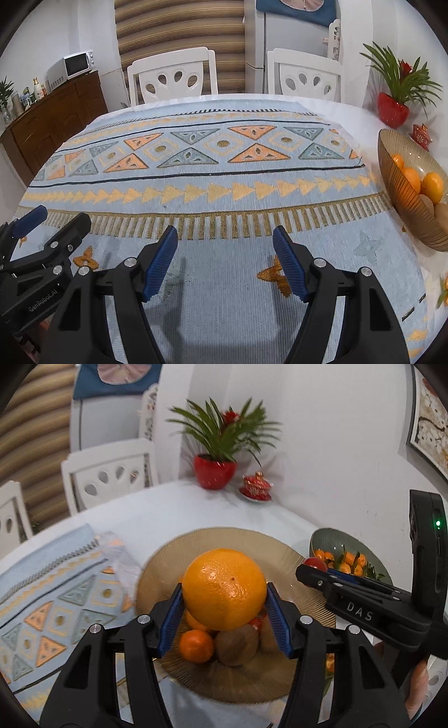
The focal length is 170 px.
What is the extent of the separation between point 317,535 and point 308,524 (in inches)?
8.03

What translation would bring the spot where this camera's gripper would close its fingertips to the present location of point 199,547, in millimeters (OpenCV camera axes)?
(-39, -29, 153)

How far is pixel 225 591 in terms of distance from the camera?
0.097 meters

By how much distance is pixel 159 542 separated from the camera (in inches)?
13.65

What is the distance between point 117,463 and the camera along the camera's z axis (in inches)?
18.97

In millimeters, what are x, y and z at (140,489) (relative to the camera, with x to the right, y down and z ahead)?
(-321, -208, 591)

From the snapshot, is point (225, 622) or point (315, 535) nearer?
point (225, 622)

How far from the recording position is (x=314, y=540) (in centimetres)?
35.0

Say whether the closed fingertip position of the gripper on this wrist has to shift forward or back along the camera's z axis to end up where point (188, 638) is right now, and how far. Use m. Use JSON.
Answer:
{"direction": "forward", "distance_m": 0.039}

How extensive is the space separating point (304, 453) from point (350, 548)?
335 millimetres

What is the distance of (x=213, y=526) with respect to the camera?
1.415 feet

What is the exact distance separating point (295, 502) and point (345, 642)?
586 mm

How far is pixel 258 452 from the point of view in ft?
1.902

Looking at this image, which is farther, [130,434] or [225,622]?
[130,434]

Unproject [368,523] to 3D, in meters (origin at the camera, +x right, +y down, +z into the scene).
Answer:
(0.473, -0.067, 0.415)

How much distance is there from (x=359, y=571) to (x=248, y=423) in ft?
1.804

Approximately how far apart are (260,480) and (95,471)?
568 millimetres

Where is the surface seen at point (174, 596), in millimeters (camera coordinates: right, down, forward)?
(-30, 33, 99)

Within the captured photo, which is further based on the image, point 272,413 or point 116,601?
point 272,413

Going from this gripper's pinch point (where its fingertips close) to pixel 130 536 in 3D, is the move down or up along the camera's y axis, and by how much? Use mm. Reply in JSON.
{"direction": "up", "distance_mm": 50}

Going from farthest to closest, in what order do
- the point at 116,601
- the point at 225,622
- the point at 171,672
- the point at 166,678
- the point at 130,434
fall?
the point at 130,434, the point at 116,601, the point at 166,678, the point at 171,672, the point at 225,622

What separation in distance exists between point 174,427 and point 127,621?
0.643 metres

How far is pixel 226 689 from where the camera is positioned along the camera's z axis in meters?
0.137

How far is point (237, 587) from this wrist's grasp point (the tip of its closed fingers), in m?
0.034

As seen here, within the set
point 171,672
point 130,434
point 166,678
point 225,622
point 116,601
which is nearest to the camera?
point 225,622

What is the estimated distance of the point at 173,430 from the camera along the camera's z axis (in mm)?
542

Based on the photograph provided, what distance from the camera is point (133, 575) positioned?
0.840 ft
